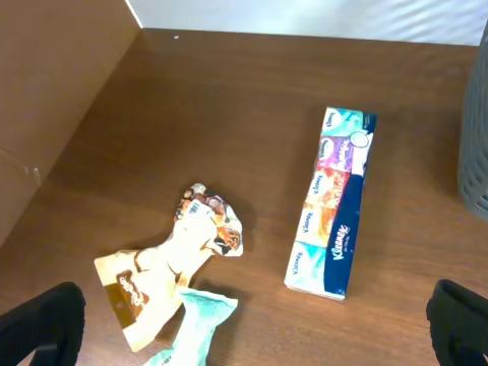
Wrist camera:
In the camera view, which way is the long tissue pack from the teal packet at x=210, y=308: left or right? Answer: right
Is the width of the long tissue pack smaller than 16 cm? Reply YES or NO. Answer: YES
